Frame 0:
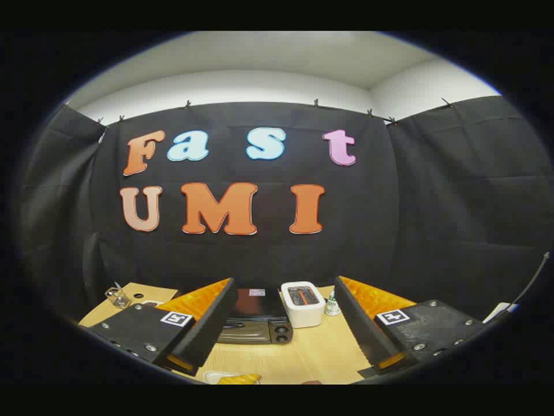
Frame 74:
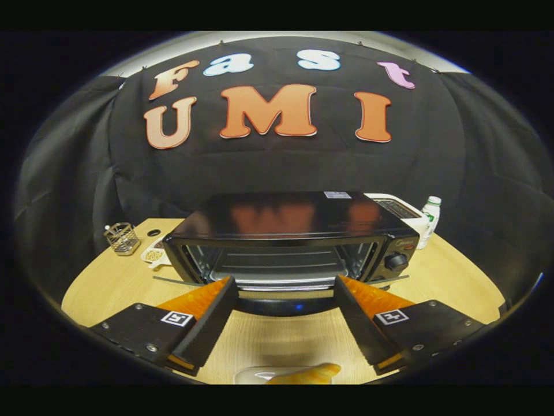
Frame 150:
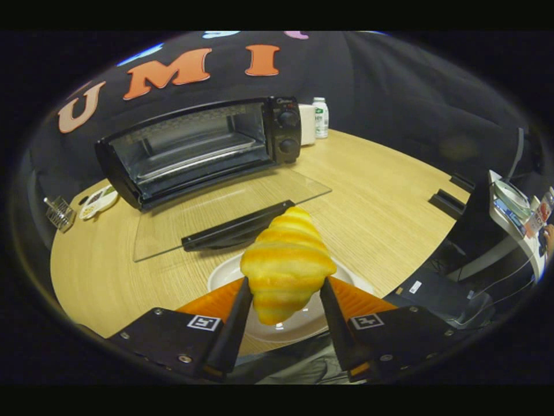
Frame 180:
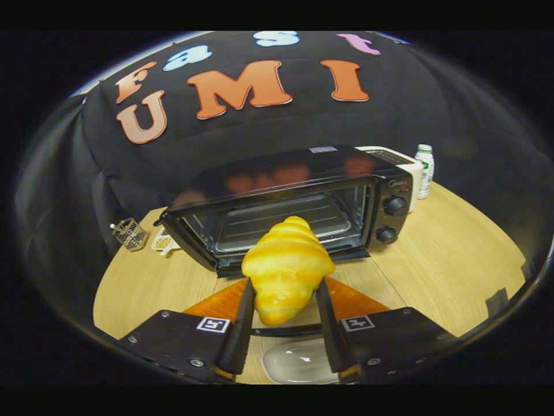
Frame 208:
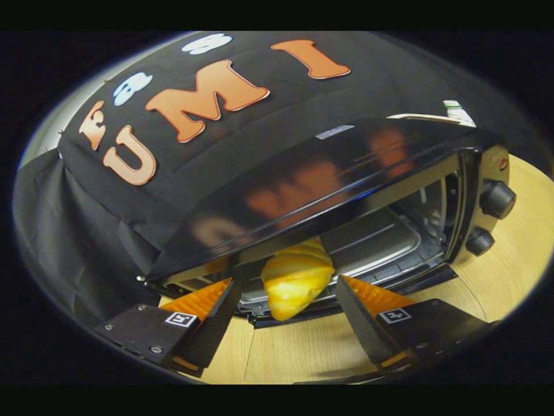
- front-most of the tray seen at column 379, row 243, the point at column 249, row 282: The tray seen at column 379, row 243.
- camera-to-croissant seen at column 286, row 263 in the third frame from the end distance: 11.3 centimetres.
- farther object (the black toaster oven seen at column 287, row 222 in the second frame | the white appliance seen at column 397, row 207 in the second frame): The white appliance.
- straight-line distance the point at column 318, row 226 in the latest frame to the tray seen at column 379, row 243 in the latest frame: 12.5 centimetres.
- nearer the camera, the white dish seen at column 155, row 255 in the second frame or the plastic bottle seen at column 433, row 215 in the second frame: The plastic bottle.
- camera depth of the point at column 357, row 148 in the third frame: 52.0 centimetres.
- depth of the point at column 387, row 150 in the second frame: 76.5 centimetres.
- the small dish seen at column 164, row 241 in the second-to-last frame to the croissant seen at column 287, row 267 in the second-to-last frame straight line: 52.5 centimetres.
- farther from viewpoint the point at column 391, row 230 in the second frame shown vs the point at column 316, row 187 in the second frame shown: The point at column 316, row 187 in the second frame shown.
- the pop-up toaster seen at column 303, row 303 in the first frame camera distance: 59.0 centimetres.
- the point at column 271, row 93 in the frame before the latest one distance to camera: 69.7 centimetres.
